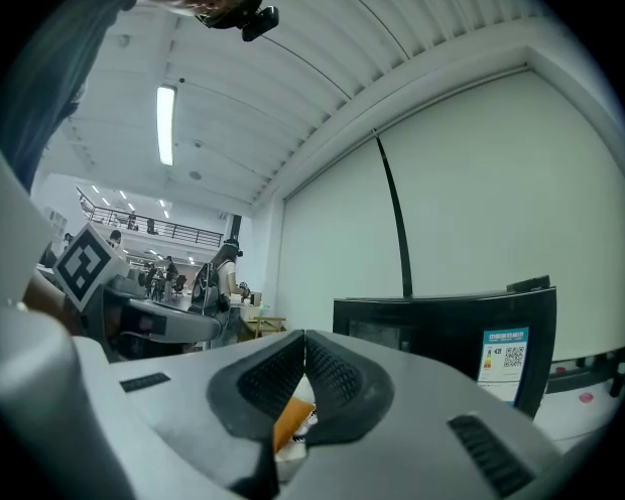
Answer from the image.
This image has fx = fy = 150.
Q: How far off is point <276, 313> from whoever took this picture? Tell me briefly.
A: 2.02 m, roughly.
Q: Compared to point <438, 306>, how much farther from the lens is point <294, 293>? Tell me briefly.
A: 1.62 m, approximately.
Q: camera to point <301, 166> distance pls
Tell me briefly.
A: 1.82 m, roughly.
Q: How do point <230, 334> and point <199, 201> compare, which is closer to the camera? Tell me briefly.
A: Going with point <230, 334>.
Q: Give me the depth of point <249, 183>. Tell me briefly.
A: Estimated at 2.44 m.
